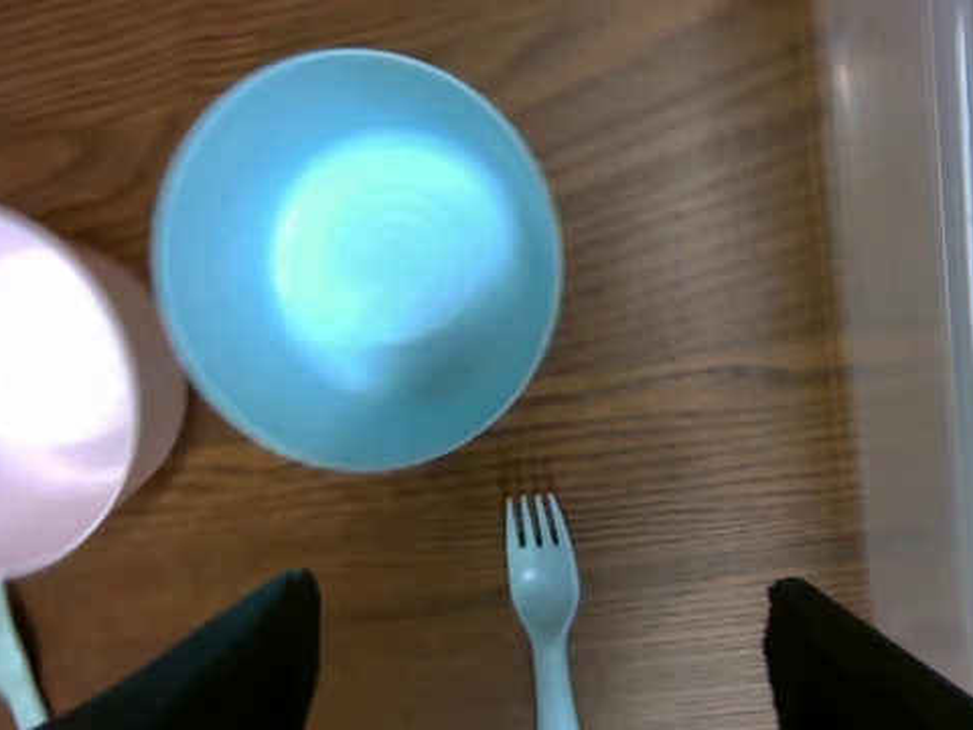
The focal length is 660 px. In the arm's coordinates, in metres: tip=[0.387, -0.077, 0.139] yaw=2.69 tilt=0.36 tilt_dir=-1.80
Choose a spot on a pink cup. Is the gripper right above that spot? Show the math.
Pink cup: at (39, 372)
Where the gripper would land: (577, 420)
Gap right in the image ≈ -0.206 m
Gap up in the image ≈ 0.013 m
Image right, in the arm's axes = (cos(yaw), sin(yaw)) = (cos(2.69), sin(2.69)) = (-0.900, 0.436)
Image up, in the arm's axes = (-sin(yaw), cos(yaw)) = (-0.436, -0.900)
Move = gap right × image right + gap up × image up = -0.206 × (-0.900, 0.436) + 0.013 × (-0.436, -0.900) = (0.180, -0.102) m
Goal = tip + move = (0.387, -0.077) + (0.180, -0.102) = (0.567, -0.179) m
Length of the move = √(0.180² + (-0.102)²) = 0.207 m
Lined up (within 0.02 m)? 0.207 ≥ 0.02, so no
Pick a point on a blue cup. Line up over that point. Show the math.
Blue cup: at (357, 250)
Where the gripper would land: (577, 420)
Gap right in the image ≈ -0.079 m
Gap up in the image ≈ 0.060 m
Image right, in the arm's axes = (cos(yaw), sin(yaw)) = (cos(2.69), sin(2.69)) = (-0.900, 0.436)
Image up, in the arm's axes = (-sin(yaw), cos(yaw)) = (-0.436, -0.900)
Move = gap right × image right + gap up × image up = -0.079 × (-0.900, 0.436) + 0.060 × (-0.436, -0.900) = (0.045, -0.088) m
Goal = tip + move = (0.387, -0.077) + (0.045, -0.088) = (0.432, -0.165) m
Length of the move = √(0.045² + (-0.088)²) = 0.099 m
Lined up already (within 0.02 m)? 0.099 ≥ 0.02, so no
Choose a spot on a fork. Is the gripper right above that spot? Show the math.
Fork: at (538, 544)
Where the gripper would land: (577, 420)
Gap right in the image ≈ -0.014 m
Gap up in the image ≈ -0.047 m
Image right, in the arm's axes = (cos(yaw), sin(yaw)) = (cos(2.69), sin(2.69)) = (-0.900, 0.436)
Image up, in the arm's axes = (-sin(yaw), cos(yaw)) = (-0.436, -0.900)
Move = gap right × image right + gap up × image up = -0.014 × (-0.900, 0.436) + (-0.047) × (-0.436, -0.900) = (0.033, 0.036) m
Goal = tip + move = (0.387, -0.077) + (0.033, 0.036) = (0.420, -0.041) m
Length of the move = √(0.033² + 0.036²) = 0.049 m
Lined up (within 0.02 m)? 0.049 ≥ 0.02, so no
